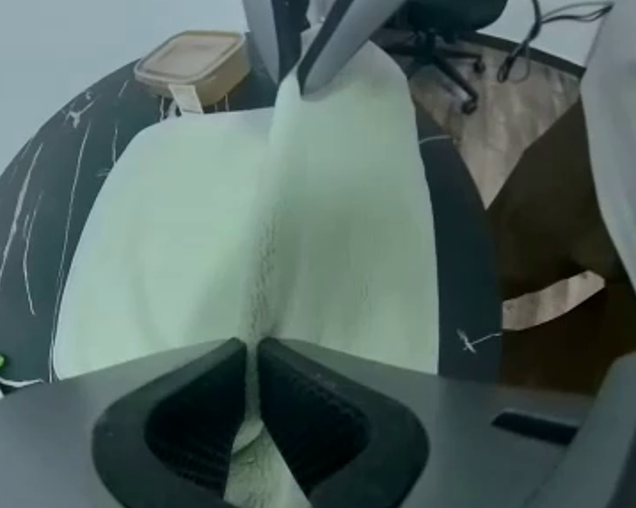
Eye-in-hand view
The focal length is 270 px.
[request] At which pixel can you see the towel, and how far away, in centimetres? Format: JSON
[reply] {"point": [185, 240], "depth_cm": 21}
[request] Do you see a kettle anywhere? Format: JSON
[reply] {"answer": false}
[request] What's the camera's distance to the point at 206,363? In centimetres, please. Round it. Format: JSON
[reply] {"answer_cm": 9}
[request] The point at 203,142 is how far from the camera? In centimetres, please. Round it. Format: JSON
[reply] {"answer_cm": 25}
